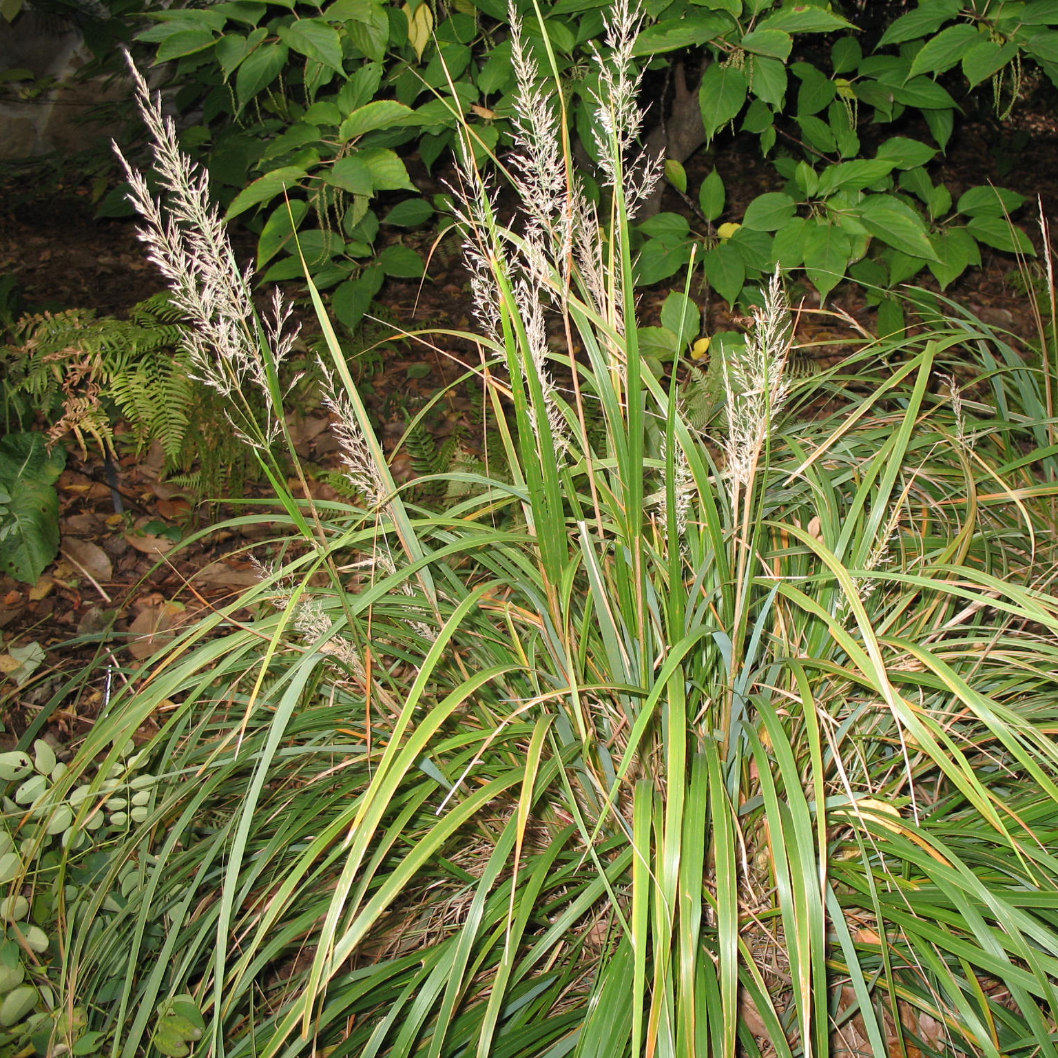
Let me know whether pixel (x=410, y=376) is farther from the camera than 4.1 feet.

yes

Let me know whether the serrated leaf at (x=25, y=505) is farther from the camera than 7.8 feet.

no

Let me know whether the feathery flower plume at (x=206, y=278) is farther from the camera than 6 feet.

no

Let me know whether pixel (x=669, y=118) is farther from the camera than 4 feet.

yes

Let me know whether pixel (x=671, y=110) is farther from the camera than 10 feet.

no

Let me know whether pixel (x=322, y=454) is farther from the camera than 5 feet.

yes

